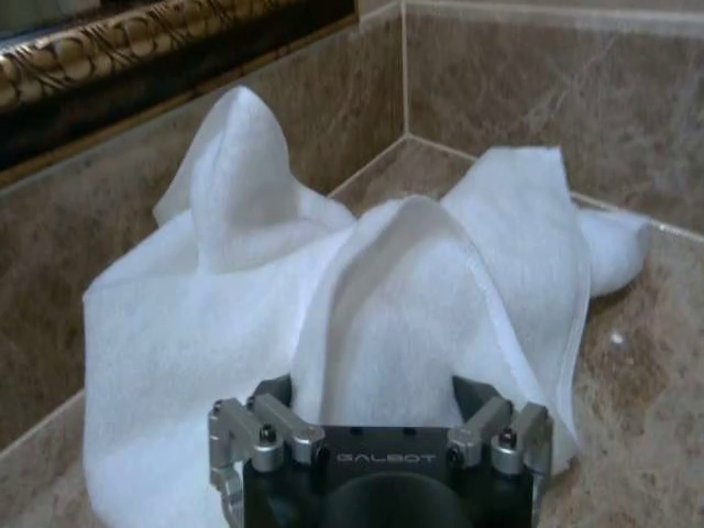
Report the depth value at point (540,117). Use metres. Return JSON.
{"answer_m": 0.326}
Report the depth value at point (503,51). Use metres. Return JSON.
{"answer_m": 0.329}
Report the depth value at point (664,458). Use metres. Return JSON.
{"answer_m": 0.188}
